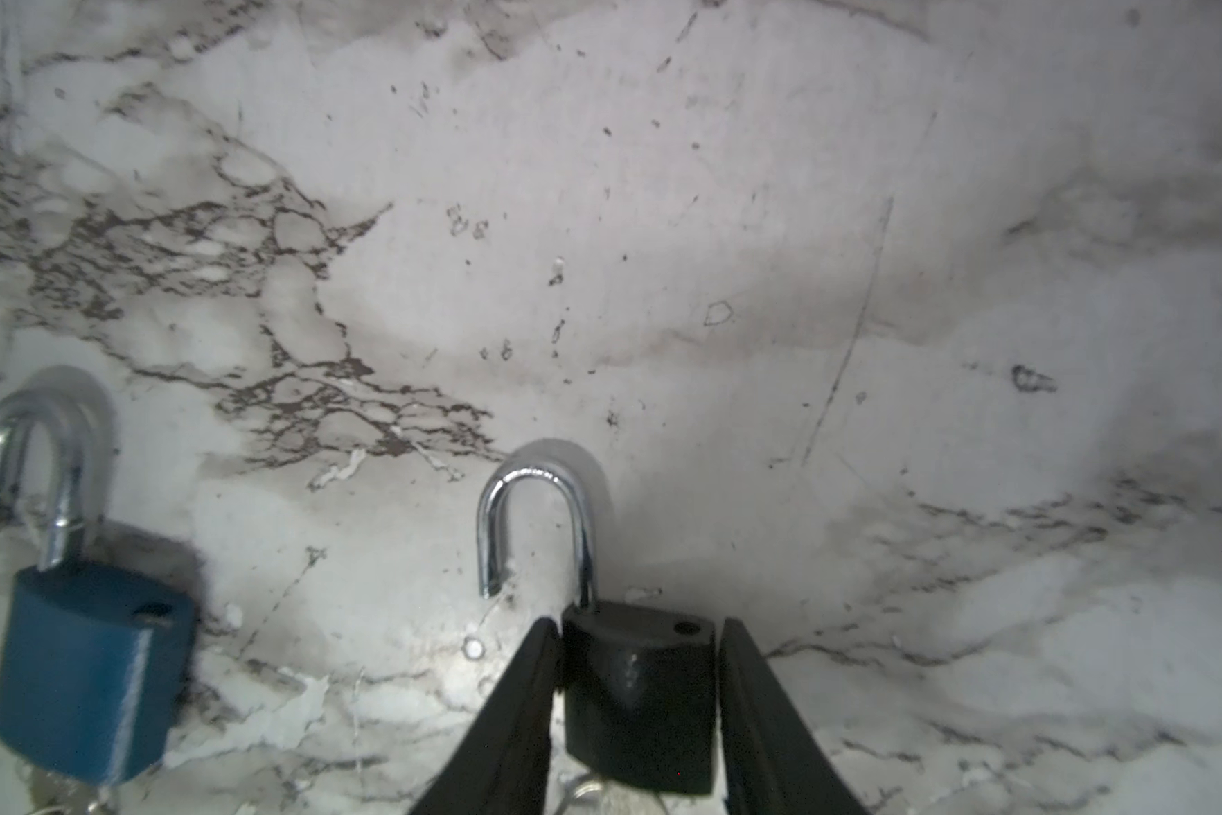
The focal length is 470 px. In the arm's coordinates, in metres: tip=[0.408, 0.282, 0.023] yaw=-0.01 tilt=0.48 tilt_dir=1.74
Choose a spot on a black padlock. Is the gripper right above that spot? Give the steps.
Black padlock: pixel (638, 710)
Spot straight below the gripper: (641, 647)
Error right in the image: about 0.000 m
Error up in the image: about -0.006 m
Image right, in the arm's axes = (cos(yaw), sin(yaw)) = (cos(-0.01), sin(-0.01)) = (1.000, -0.010)
Image up, in the arm's axes = (-sin(yaw), cos(yaw)) = (0.010, 1.000)
Move = error right * image right + error up * image up = 0.000 * (1.000, -0.010) + (-0.006) * (0.010, 1.000) = (0.000, -0.006) m
Goal = tip + move = (0.408, 0.282) + (0.000, -0.006) = (0.408, 0.276) m
Distance to move = sqrt(0.000^2 + (-0.006)^2) = 0.006 m
Lined up (within 0.02 m)? 0.006 < 0.02, so yes
